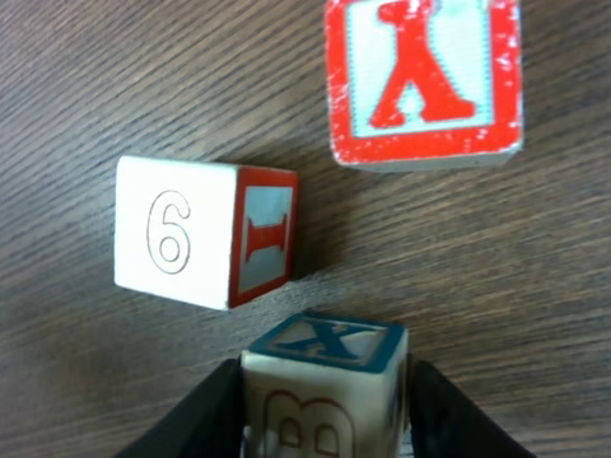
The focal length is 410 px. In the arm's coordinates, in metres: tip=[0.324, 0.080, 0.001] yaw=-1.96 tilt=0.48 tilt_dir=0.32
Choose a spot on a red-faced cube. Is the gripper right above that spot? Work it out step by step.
Red-faced cube: pixel (424, 62)
Going straight down, the gripper lands at: (327, 379)
Gap right in the picture ≈ 0.023 m
Gap up in the picture ≈ 0.062 m
Picture right, in the arm's axes = (cos(yaw), sin(yaw)) = (cos(-1.96), sin(-1.96)) = (-0.379, -0.925)
Picture up, in the arm's axes = (-sin(yaw), cos(yaw)) = (0.925, -0.379)
Move = gap right × picture right + gap up × picture up = 0.023 × (-0.379, -0.925) + 0.062 × (0.925, -0.379) = (0.049, -0.045) m
Goal = tip + move = (0.324, 0.080) + (0.049, -0.045) = (0.373, 0.035) m
Length of the move = √(0.049² + (-0.045)²) = 0.067 m
Lined up (within 0.02 m)? 0.067 ≥ 0.02, so no
